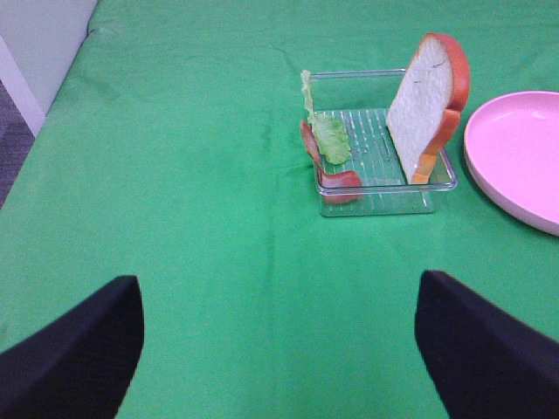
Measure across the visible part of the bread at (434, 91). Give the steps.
Real size ≈ 13.8 cm
Opposite edges: (402, 166), (457, 41)
Size in pixels = sqrt((457 - 402)^2 + (166 - 41)^2) = 137 px
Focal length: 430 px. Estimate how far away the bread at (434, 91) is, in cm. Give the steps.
Depth = focal length * real size / size in pixels = 430 * 13.8 / 137 = 43.3 cm
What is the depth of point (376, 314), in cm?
37.4
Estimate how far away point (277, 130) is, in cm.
53.1
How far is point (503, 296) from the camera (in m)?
0.384
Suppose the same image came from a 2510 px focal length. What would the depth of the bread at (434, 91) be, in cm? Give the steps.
Depth = focal length * real size / size in pixels = 2510 * 13.8 / 137 = 252.8 cm
